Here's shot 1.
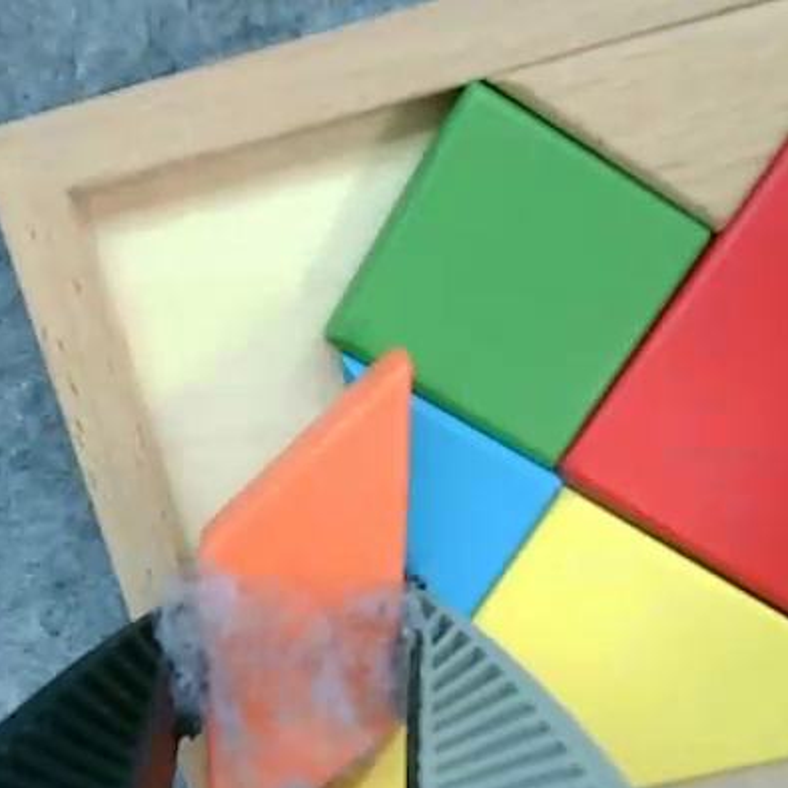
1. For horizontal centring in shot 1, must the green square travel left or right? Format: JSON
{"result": "left"}
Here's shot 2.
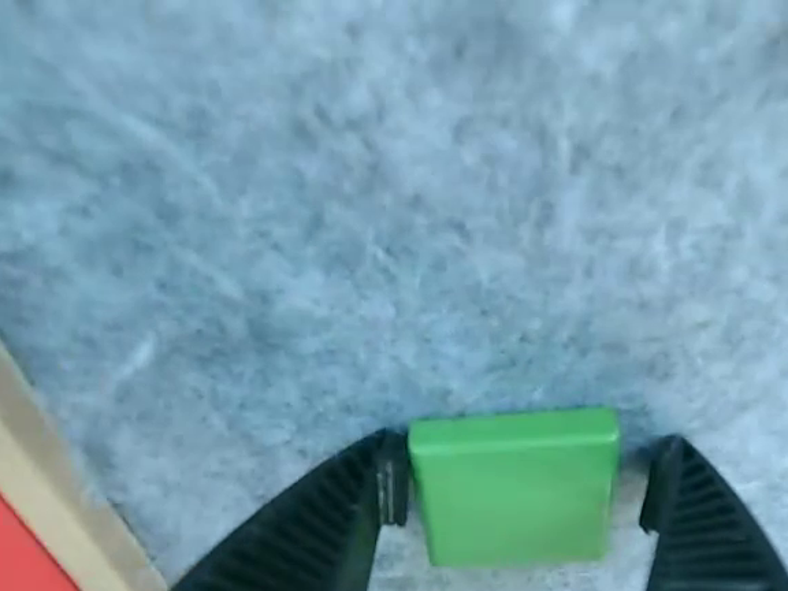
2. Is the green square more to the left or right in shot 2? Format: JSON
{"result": "right"}
